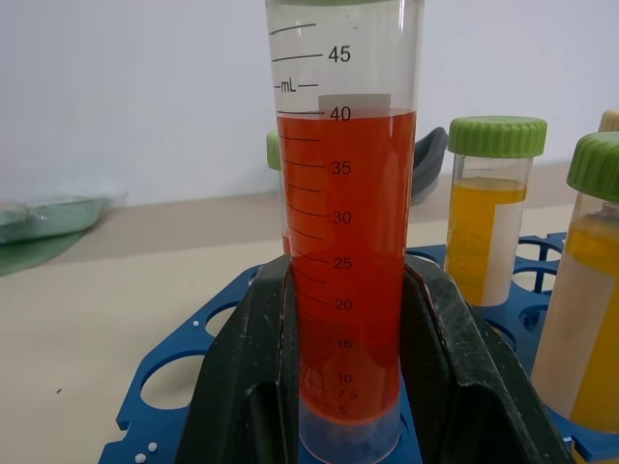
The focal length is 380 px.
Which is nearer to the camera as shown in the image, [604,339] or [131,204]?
[604,339]

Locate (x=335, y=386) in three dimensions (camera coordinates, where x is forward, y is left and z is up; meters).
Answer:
(0.088, -0.006, -0.035)

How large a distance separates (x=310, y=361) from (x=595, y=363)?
7.5 cm

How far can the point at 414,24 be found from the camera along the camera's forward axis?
0.215 feet

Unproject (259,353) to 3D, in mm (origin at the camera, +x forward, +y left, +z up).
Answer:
(61, 8, -19)

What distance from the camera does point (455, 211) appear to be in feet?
0.513

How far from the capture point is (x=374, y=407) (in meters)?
0.091

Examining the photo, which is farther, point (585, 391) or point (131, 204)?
point (131, 204)

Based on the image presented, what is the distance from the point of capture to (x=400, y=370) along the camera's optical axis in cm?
8.8

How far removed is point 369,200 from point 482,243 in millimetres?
101

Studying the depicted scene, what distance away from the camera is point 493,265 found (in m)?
0.155

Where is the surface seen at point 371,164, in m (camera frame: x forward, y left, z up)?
(0.068, -0.011, 0.012)

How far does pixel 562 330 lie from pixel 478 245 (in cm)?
5.6

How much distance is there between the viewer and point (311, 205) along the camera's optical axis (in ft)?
0.239

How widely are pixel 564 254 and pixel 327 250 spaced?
6.9cm

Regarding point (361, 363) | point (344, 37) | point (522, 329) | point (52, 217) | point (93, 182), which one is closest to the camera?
point (344, 37)

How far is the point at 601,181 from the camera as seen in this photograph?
0.086m

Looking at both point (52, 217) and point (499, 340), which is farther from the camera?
point (52, 217)

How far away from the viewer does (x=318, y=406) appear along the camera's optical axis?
9.4cm

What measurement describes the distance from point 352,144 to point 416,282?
3.0 centimetres

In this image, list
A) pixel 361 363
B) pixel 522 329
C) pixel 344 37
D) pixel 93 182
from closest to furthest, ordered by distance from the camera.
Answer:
pixel 344 37 → pixel 361 363 → pixel 522 329 → pixel 93 182

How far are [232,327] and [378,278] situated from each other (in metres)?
0.029

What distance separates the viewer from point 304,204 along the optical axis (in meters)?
0.074
